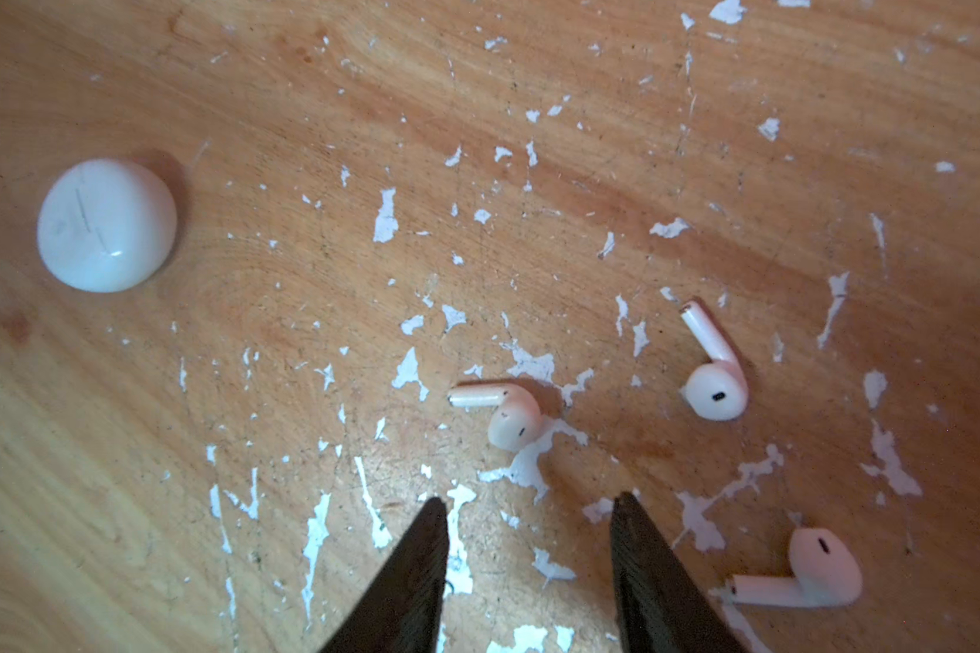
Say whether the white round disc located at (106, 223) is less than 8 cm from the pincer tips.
nope

